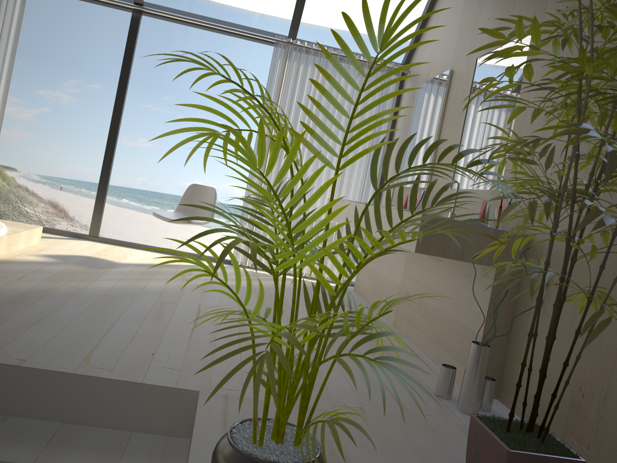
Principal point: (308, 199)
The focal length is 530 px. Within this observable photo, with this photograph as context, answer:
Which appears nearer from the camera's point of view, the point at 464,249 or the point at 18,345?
the point at 18,345

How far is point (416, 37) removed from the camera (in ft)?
15.7

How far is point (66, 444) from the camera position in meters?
1.70

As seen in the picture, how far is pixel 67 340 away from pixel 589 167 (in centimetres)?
221

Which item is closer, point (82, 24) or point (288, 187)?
point (288, 187)

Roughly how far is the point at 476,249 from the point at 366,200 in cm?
248

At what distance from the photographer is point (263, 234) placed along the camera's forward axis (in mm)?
4831

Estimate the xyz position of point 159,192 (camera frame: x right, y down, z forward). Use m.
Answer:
(-4.11, -0.21, 14.69)

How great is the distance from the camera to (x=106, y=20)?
13.9m

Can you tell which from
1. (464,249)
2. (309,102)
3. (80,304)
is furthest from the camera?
(309,102)

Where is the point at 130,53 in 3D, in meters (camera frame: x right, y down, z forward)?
(-1.56, -1.28, 4.69)

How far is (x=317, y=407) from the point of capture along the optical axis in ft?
6.43

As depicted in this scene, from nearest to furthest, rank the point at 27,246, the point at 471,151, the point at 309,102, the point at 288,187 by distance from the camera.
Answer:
1. the point at 288,187
2. the point at 471,151
3. the point at 27,246
4. the point at 309,102

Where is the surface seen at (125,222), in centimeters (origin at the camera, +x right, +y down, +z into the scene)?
(-498, 62, 1448)

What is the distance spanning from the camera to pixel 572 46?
1.45 metres

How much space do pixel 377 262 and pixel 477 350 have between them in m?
2.09

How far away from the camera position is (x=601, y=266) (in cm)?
128

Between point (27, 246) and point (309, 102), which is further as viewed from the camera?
point (309, 102)

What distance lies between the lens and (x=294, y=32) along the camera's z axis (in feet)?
15.8

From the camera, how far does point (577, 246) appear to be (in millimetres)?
1326

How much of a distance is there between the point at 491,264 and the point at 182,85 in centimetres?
1342

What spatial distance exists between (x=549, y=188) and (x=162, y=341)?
172 cm

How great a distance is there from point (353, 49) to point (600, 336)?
13.9 meters
